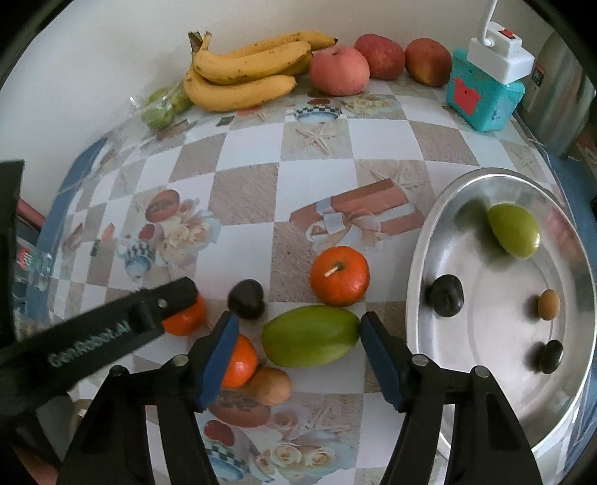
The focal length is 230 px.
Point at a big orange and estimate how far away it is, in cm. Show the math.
Position in the image: (338, 277)
Opposite edges: (309, 276), (369, 276)
Span in the image = 369 - 309 = 60 px
True span ≈ 3.5 cm
Distance = focal length * true span / span in the image = 230 * 3.5 / 60 = 13.4 cm
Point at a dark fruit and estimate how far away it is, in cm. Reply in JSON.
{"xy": [446, 295], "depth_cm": 11.9}
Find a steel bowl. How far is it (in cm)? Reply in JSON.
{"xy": [485, 271], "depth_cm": 13.5}
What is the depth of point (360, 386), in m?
0.129
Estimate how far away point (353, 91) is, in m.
0.214
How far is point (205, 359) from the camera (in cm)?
7.5
